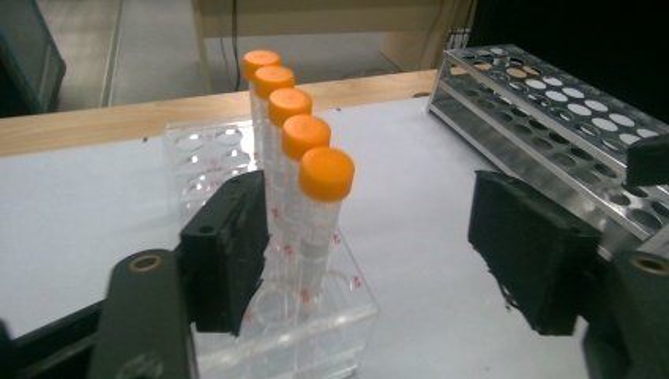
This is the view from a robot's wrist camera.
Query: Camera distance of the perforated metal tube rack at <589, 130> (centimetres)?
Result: approximately 26.5 centimetres
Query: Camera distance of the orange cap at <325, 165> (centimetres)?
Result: approximately 12.8 centimetres
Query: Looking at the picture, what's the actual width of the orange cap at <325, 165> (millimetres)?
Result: approximately 19 millimetres
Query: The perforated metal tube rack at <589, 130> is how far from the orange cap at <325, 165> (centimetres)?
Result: approximately 24.7 centimetres
